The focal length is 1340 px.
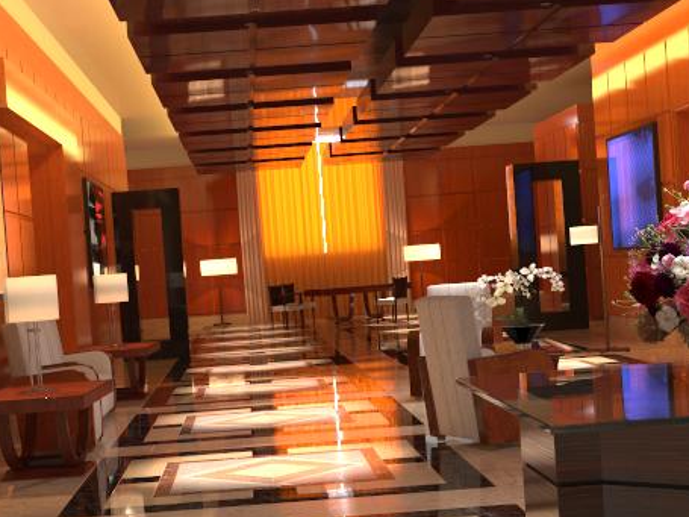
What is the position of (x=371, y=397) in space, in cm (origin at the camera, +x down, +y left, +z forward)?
(124, -24, 1196)

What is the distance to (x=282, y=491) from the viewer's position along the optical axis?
7230 millimetres

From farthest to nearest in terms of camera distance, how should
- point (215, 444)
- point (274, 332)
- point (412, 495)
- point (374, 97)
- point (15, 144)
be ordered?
point (274, 332), point (374, 97), point (15, 144), point (215, 444), point (412, 495)

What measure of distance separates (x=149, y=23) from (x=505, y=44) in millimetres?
3916

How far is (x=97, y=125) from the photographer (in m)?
20.3

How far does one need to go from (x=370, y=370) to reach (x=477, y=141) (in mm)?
17412

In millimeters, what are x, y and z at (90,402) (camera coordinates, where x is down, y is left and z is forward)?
(887, 1569, 8179)

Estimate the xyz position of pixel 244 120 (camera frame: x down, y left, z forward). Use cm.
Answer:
(-190, 139, 1859)

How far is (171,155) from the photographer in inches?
1227

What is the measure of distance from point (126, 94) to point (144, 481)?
14.5m

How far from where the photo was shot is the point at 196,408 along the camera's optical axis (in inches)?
474

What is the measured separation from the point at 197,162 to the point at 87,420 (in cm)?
1643

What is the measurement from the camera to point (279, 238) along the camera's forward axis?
3124 centimetres

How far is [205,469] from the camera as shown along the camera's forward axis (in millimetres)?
8258

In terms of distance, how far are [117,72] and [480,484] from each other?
1333cm

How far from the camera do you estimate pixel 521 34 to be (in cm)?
1306

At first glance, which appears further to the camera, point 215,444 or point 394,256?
point 394,256

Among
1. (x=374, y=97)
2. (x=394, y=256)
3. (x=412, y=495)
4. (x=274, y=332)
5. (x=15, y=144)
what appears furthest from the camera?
(x=394, y=256)

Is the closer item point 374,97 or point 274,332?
point 374,97

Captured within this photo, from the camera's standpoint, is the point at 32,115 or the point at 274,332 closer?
the point at 32,115

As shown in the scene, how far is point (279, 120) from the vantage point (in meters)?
18.9

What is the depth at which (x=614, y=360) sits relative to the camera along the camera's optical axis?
14253 mm

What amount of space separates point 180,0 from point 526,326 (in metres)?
3.57
